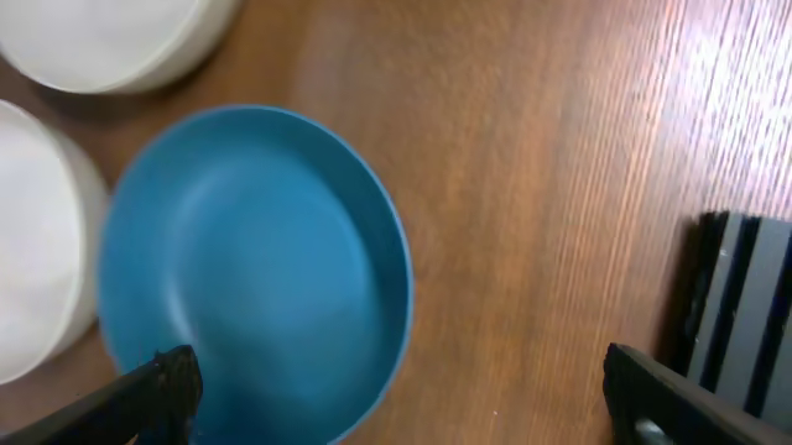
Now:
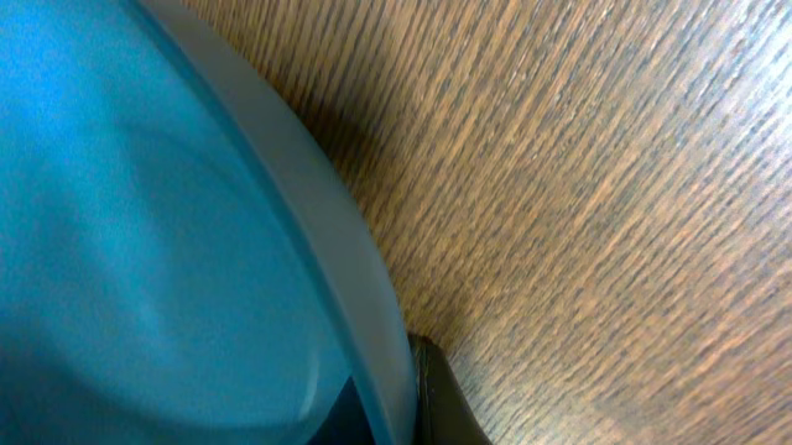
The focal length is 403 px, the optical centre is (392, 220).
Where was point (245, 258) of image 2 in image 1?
[280, 261]
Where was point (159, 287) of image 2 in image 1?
[241, 289]
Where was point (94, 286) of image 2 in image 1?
[209, 301]
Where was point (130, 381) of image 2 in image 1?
[226, 348]
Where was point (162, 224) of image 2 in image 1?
[244, 259]
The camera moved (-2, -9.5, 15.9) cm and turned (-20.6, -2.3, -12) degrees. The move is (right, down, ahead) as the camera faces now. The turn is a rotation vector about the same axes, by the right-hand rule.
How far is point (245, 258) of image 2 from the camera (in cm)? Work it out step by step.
Same point in image 1: (280, 261)
Lens distortion: small
Corrected for the turn = (280, 261) rotated by (20.6, 2.3, 12) degrees = (303, 91)
Shift in y = 91 - 258 = -167 px
Pixels from centre = 91 - 220 = -129 px
Depth = (focal length · move down - pixels from centre · move ahead) / shift = (403 · (-9.5) - (-129) · 15.9) / (-167) = (-3828.5 - (-2051.1)) / (-167) = -1777.4 / (-167) = 10.6 cm
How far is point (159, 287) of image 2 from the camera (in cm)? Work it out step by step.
Same point in image 1: (241, 289)
Lens distortion: small
Corrected for the turn = (241, 289) rotated by (20.6, 2.3, 12) degrees = (261, 112)
Shift in y = 112 - 287 = -175 px
Pixels from centre = 112 - 220 = -108 px
Depth = (focal length · move down - pixels from centre · move ahead) / shift = (403 · (-9.5) - (-108) · 15.9) / (-175) = (-3828.5 - (-1717.2)) / (-175) = -2111.3 / (-175) = 12.1 cm
